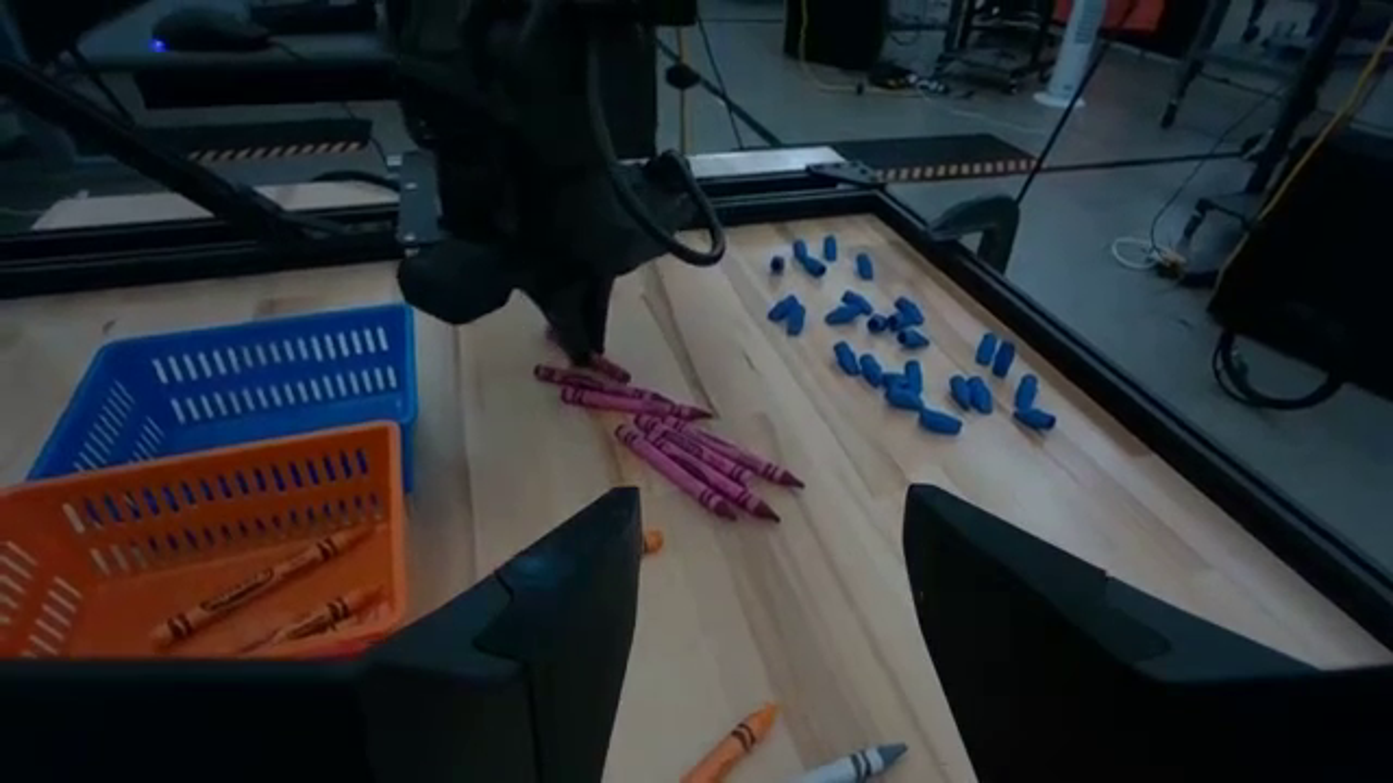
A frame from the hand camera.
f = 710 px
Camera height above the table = 11 inches
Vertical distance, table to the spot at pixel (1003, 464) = 0 inches
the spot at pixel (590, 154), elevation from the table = 6 inches
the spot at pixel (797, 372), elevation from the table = 0 inches
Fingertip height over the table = 8 inches
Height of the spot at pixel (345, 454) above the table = 2 inches
